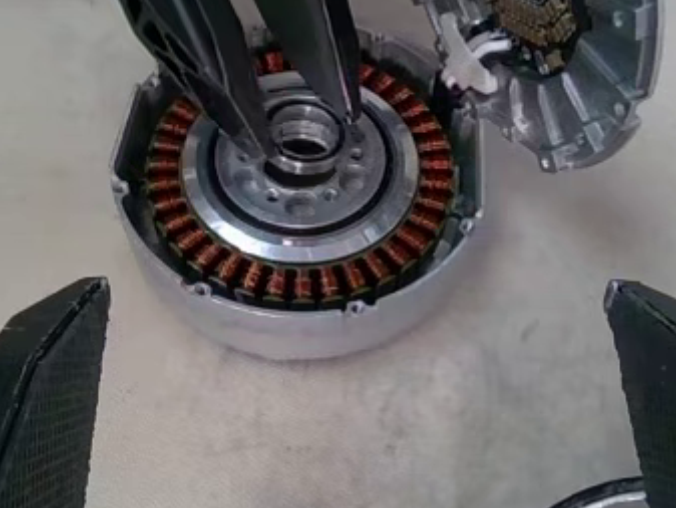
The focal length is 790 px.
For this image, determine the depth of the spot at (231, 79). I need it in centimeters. Its depth is about 16.7 cm.
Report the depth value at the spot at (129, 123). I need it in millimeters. Its depth is about 195 mm.
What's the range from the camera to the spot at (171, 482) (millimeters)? About 182 mm.
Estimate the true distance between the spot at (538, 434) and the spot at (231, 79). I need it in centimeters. They're about 10.9 cm apart.
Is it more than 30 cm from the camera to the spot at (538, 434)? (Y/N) N
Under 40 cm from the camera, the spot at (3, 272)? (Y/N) Y
